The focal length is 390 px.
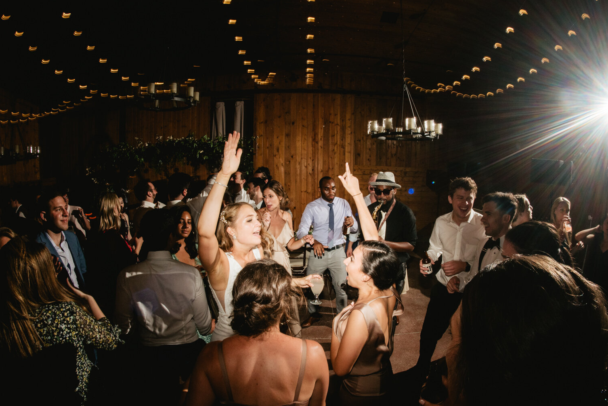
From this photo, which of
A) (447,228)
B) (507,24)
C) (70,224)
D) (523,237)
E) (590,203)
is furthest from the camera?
(590,203)

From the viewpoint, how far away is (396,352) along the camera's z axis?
361cm

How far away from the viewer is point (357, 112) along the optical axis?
35.1 ft

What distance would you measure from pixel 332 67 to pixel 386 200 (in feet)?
22.1

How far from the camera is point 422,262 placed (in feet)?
10.1

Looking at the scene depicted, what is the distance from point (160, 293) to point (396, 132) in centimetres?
500

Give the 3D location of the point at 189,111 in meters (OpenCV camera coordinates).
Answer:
(-3.19, -2.57, 11.37)

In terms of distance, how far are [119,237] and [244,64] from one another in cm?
677

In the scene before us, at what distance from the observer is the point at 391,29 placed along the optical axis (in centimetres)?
744

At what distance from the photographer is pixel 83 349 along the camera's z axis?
1947 mm

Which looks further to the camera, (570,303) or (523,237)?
(523,237)

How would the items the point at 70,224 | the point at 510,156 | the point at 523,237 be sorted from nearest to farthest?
the point at 523,237 → the point at 70,224 → the point at 510,156

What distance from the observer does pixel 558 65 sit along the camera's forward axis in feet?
24.7

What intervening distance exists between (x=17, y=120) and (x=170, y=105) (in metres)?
3.50

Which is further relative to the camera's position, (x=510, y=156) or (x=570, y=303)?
(x=510, y=156)

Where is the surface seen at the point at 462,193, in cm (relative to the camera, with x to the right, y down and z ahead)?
(137, -8, 327)

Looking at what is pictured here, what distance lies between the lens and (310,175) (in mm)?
10546

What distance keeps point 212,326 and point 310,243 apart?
1775mm

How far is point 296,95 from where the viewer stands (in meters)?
10.7

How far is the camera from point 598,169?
7.73 m

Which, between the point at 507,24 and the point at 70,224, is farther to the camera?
the point at 507,24

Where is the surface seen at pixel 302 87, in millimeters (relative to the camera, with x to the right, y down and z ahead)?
(-19, -3066, 10611)

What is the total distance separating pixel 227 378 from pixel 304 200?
9115 millimetres
